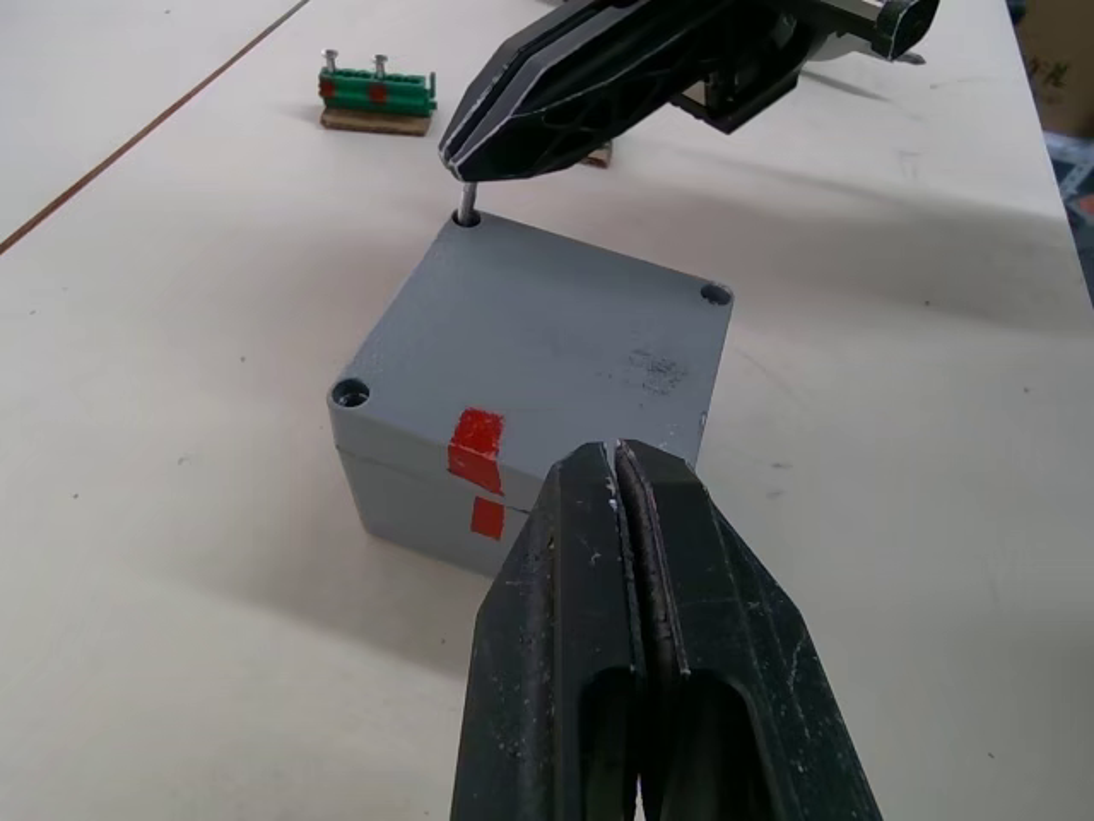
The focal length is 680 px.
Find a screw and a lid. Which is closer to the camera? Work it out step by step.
Screw: at (465, 216), depth ≈ 17.3 cm
Lid: at (573, 348), depth ≈ 15.1 cm
Compare the depths: 15.1 < 17.3
Closer: lid
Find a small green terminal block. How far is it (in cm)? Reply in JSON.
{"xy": [373, 94], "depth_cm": 27.7}
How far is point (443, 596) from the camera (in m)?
0.17
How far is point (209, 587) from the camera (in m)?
0.16
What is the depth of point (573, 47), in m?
0.15
